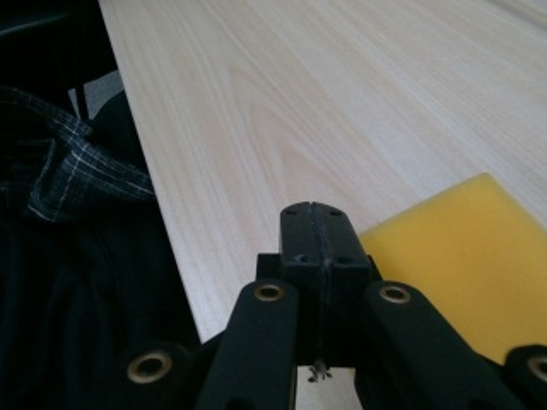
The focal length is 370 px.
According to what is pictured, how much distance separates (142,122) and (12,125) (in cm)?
15.8

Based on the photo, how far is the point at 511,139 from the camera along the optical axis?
0.523 feet

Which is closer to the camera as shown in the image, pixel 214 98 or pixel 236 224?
pixel 236 224

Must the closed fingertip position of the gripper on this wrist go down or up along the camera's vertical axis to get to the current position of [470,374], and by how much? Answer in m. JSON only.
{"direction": "down", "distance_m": 0.016}

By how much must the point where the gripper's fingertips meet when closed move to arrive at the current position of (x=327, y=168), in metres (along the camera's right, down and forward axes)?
(0.017, -0.024, 0.063)

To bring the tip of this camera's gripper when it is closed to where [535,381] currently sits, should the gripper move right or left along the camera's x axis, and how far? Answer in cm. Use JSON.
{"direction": "right", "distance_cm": 2.7}

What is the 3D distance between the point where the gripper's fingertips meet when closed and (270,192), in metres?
0.065

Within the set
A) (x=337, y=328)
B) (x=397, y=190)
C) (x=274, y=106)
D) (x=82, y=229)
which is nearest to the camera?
(x=337, y=328)

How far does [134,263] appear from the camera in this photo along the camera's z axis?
0.776ft

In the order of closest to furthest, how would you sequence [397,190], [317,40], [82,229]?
1. [397,190]
2. [317,40]
3. [82,229]

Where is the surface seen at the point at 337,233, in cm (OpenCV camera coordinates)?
(1.5, 0.7, 8.7)

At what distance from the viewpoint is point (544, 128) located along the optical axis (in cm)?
15.8

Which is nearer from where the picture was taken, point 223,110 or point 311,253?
point 311,253

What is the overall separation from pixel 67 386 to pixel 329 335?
0.604 ft

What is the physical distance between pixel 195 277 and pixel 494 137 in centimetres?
14.4

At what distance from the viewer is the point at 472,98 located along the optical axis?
0.176 m

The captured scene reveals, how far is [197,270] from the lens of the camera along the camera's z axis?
163 mm

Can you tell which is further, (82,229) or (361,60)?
(82,229)

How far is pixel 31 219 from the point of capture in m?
0.245

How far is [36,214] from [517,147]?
27.4 centimetres

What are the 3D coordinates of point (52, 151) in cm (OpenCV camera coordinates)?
(-16.7, -4.1, 27.9)

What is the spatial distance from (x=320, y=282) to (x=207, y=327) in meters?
0.088

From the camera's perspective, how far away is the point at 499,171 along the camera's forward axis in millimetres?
153

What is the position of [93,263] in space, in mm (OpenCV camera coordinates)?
(-116, 38, 239)

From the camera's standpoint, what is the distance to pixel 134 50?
0.910ft

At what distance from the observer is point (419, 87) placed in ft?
0.616

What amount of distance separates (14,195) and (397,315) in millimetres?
277
